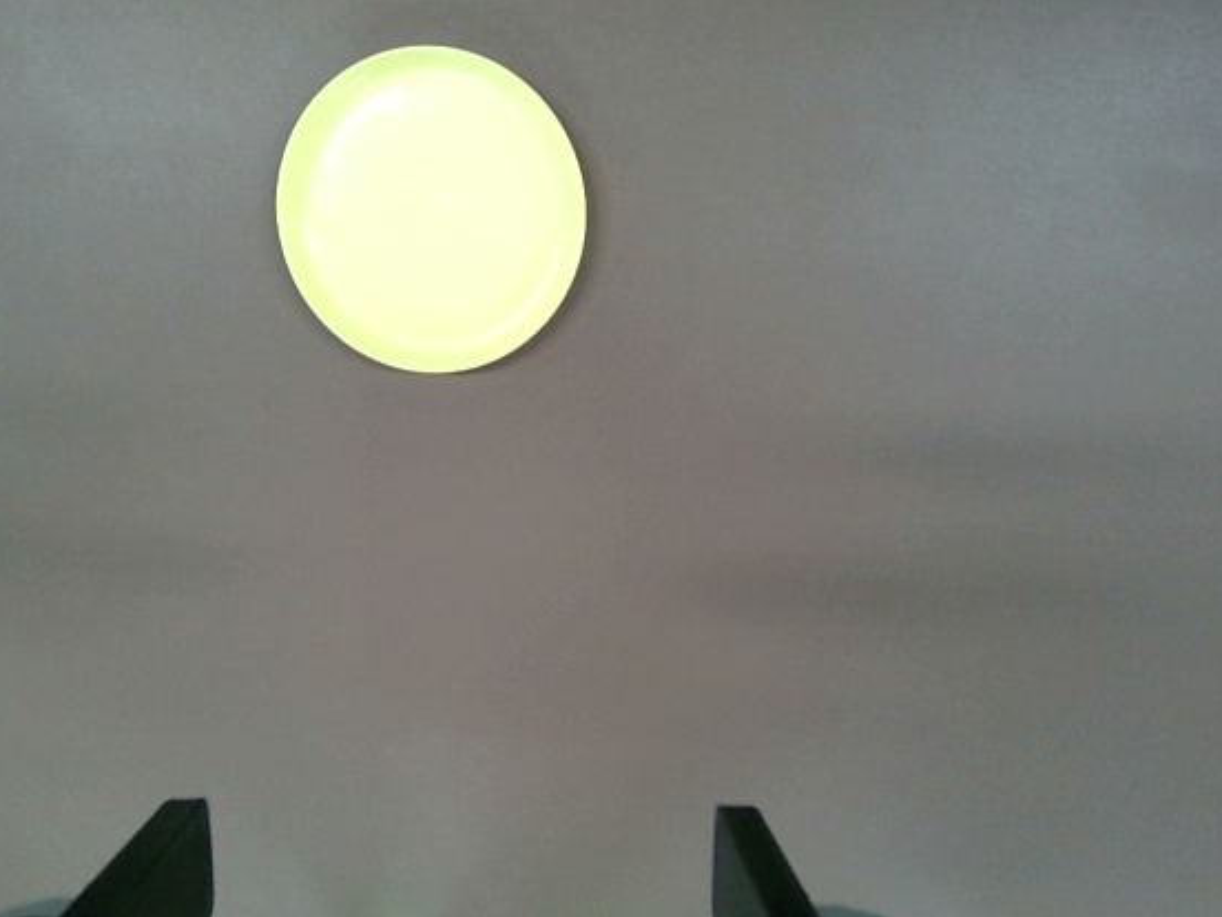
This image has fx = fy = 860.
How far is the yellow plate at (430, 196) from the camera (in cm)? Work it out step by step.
Real size ≈ 18.5 cm
Edge pixels: (431, 47), (431, 371)
Size in pixels = 371 - 47 = 324 px
Distance from the camera = focal length × real size / size in pixels = 860 × 18.5 / 324 = 49.1 cm
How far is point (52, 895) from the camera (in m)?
0.703
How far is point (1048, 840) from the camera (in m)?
0.643
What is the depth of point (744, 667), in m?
0.610
